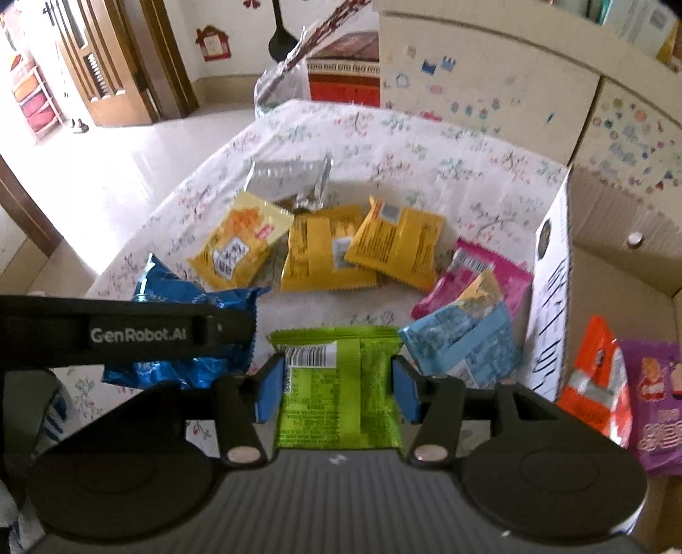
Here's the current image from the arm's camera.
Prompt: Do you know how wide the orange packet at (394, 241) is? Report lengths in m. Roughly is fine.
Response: 0.06 m

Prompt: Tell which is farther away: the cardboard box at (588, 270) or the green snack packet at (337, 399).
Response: the cardboard box

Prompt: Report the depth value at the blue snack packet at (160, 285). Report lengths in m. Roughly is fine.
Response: 0.16 m

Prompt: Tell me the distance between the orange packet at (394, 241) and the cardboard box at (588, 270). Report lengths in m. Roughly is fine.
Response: 0.18 m

